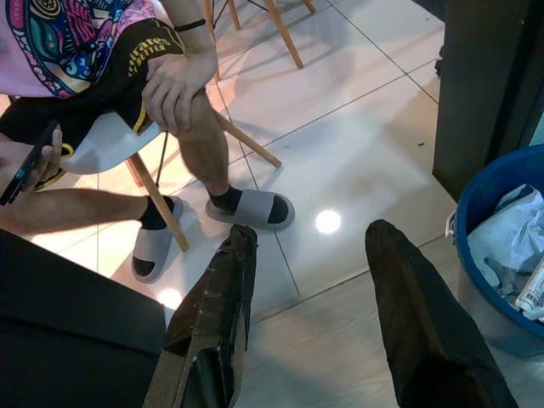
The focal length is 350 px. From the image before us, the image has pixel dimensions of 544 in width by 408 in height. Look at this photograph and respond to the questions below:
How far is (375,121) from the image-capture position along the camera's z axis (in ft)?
3.298

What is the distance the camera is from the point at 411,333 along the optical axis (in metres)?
0.072

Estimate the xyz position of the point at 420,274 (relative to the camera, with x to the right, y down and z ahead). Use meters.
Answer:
(0.032, 0.016, 0.076)

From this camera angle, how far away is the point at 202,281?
76 mm

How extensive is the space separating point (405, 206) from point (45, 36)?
2.645 ft

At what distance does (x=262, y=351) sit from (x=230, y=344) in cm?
77.4

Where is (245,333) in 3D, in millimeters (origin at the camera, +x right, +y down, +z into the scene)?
(-7, 31, 82)

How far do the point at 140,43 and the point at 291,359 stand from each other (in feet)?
2.276

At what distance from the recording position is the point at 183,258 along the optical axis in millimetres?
963

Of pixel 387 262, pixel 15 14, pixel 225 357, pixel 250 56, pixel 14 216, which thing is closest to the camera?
pixel 225 357

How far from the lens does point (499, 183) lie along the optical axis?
546mm

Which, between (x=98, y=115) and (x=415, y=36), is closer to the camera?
(x=98, y=115)

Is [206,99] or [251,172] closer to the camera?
[206,99]

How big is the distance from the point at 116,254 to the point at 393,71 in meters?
1.009

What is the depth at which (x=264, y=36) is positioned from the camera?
1.404 meters

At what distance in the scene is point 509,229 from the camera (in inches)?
22.16

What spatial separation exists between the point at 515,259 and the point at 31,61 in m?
0.889

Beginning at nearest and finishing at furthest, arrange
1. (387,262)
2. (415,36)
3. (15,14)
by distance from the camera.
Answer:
(387,262) < (15,14) < (415,36)

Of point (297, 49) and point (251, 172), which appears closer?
point (251, 172)

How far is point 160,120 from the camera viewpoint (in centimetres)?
54.6

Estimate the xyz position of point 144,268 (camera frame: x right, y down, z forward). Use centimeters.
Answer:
(-35.5, 17.6, 94.2)

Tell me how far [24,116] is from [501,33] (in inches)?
32.65

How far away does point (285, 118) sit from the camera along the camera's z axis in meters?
1.131
